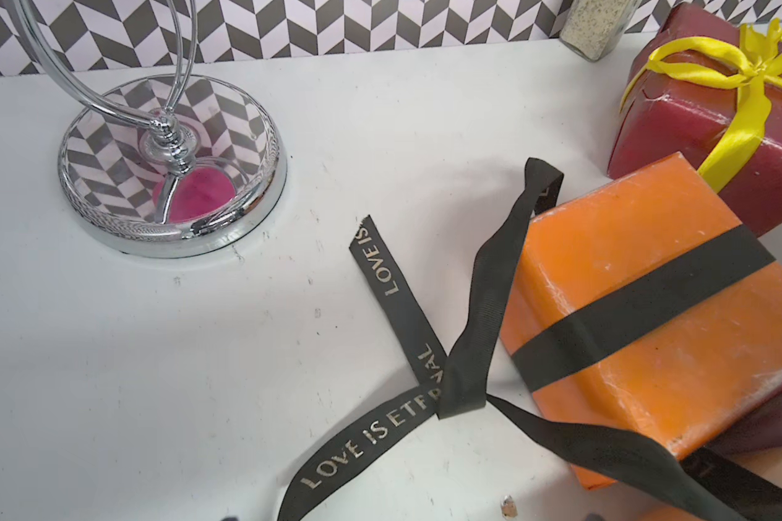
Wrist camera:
Input: What's the camera's distance to the dark red box located at (678, 116) in centimetres? Number only.
Output: 29.3
Input: i need the depth for the yellow ribbon located at (753, 59)
In centimetres, please. Number only.
Output: 31.0
Input: I want to know how far the orange box located at (662, 325) is from the yellow ribbon located at (753, 59). In centimetres, please. Number only.
Output: 24.4
Input: Width across the orange box located at (662, 325), please. In centimetres, please. Number only.
Output: 15.0
Input: What's the distance from my viewpoint to the orange box located at (662, 325) in centimetres? Number only.
Output: 21.2
